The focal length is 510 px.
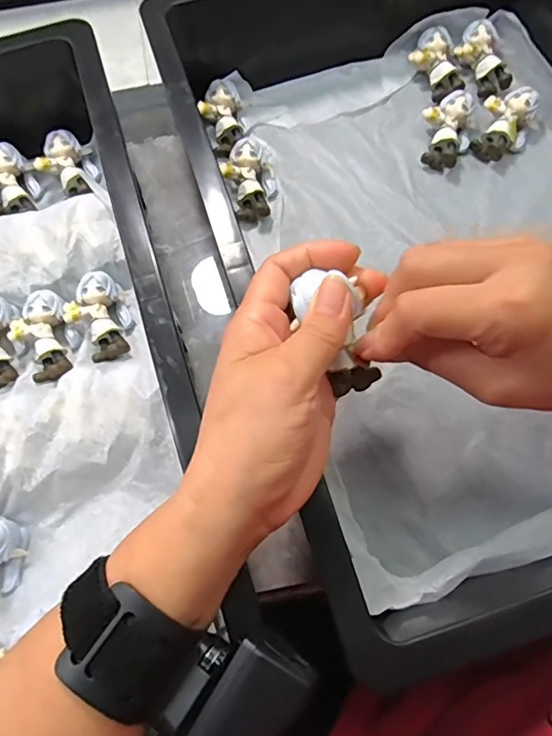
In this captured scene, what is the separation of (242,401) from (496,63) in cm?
38.4

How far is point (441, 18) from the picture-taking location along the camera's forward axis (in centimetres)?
41.7

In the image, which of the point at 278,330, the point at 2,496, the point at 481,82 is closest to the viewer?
the point at 278,330

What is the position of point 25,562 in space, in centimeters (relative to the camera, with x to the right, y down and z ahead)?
(-15.6, 12.1, 31.9)

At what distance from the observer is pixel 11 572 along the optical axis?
0.31m

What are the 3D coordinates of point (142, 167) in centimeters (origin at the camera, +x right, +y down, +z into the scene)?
(-11.0, -16.5, 42.0)

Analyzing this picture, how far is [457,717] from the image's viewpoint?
336 mm

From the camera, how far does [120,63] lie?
459 mm

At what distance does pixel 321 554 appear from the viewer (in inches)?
9.36

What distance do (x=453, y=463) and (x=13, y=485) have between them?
275mm

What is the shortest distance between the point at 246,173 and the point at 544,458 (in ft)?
0.94

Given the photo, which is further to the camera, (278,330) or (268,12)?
(268,12)

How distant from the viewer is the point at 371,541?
12.40 inches

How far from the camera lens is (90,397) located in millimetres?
322

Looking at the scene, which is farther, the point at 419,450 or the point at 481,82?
the point at 481,82

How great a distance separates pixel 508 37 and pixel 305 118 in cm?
18.1

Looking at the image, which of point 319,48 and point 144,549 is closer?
point 144,549

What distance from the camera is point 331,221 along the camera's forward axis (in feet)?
1.30

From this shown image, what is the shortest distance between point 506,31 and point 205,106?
0.26m

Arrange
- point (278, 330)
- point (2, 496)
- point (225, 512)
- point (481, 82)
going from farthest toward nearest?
point (481, 82), point (2, 496), point (278, 330), point (225, 512)

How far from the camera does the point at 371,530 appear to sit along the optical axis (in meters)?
0.32

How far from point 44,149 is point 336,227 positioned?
23.1 centimetres

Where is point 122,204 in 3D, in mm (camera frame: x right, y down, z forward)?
(-90, -95, 299)
